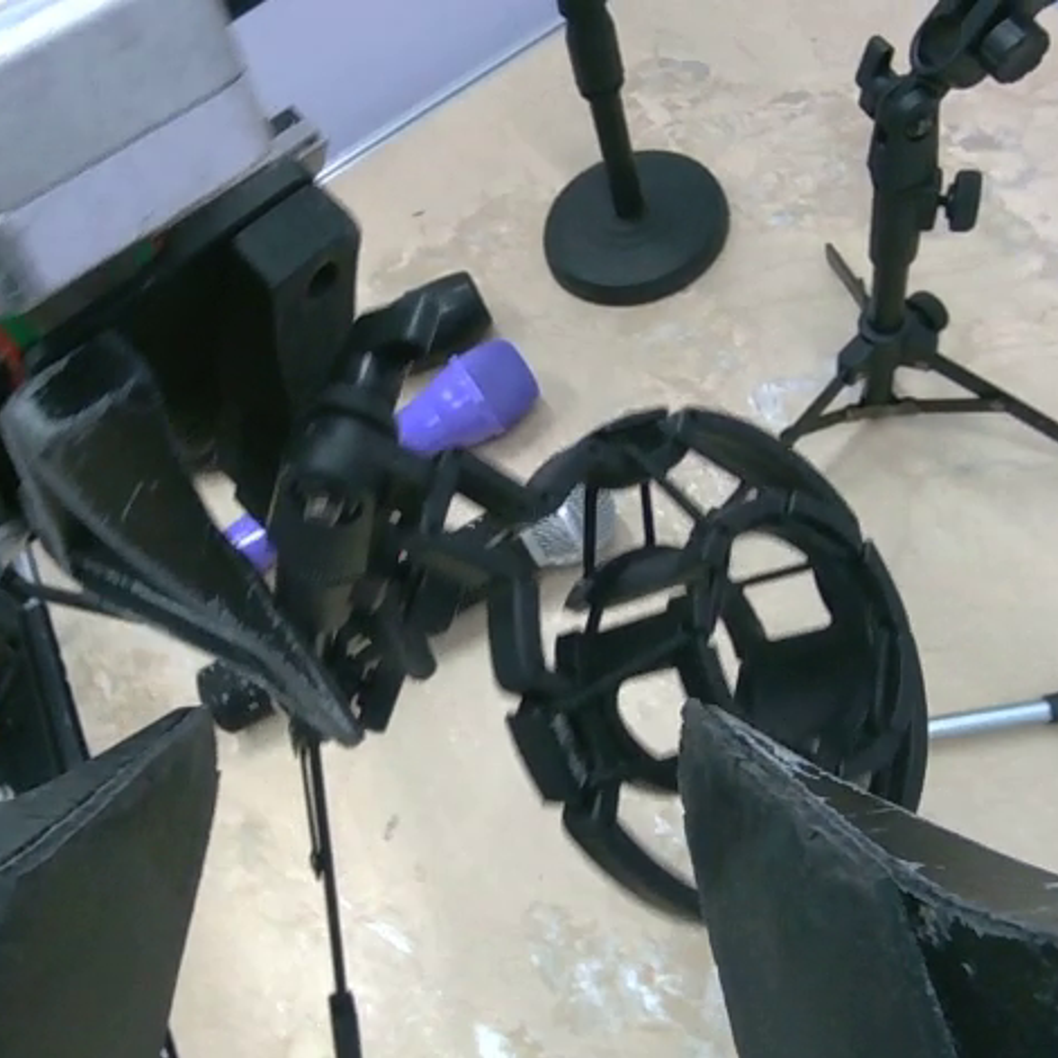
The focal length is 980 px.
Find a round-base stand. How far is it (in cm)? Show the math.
Position in the image: (626, 259)
Opposite edges: (545, 228), (728, 228)
Apparent size = 728 - 545 = 183 px
Real size ≈ 10.7 cm
Depth = focal length × real size / apparent size = 980 × 10.7 / 183 = 57.3 cm
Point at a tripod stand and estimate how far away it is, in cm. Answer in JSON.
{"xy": [978, 43], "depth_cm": 30.3}
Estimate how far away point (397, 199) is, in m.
0.67
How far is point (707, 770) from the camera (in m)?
0.13
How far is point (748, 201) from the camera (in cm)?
57.4
